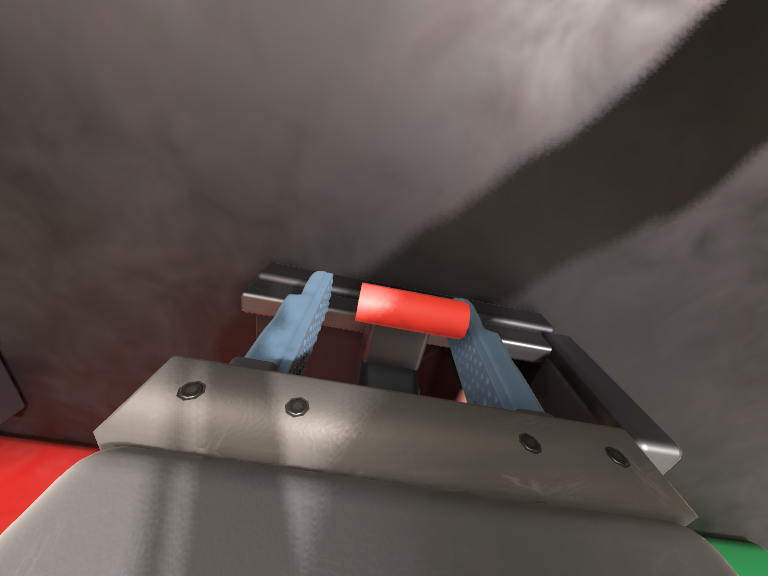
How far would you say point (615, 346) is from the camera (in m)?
0.237

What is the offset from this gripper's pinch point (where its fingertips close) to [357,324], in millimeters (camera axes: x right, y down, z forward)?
(-21, 16, 24)

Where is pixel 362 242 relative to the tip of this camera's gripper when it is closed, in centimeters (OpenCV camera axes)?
(-1.9, -4.0, 4.7)

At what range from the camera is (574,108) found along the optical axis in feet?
0.531

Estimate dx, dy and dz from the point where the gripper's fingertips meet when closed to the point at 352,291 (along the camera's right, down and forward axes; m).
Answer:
(-0.026, -0.005, 0.038)

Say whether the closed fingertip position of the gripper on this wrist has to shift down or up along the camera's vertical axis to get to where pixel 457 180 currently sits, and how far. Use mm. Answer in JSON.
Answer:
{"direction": "up", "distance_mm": 78}

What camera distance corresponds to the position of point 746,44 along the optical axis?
0.148 meters

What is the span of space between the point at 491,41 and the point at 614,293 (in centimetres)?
19.5

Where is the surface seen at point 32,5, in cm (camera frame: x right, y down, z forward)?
(-18.6, -14.9, 14.5)

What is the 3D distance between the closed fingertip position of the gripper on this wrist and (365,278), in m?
0.064

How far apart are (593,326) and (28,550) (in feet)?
0.955

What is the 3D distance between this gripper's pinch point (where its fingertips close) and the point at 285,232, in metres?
0.098

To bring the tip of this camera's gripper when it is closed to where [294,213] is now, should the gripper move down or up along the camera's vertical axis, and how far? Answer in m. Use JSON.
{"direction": "up", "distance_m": 0.059}

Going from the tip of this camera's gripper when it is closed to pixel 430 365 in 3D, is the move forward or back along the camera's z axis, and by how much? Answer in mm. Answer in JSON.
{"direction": "forward", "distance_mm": 64}

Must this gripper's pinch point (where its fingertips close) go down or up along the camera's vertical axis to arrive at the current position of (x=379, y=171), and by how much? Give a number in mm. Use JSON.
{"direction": "up", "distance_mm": 83}

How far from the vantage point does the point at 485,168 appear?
0.177 meters

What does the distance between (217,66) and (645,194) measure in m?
0.276

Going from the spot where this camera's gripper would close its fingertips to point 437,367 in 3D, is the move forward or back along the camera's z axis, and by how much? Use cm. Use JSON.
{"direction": "forward", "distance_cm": 6.5}

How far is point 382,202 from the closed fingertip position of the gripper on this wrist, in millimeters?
74

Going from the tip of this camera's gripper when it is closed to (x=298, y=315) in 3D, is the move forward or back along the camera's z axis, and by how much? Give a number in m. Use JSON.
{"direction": "back", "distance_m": 0.048}
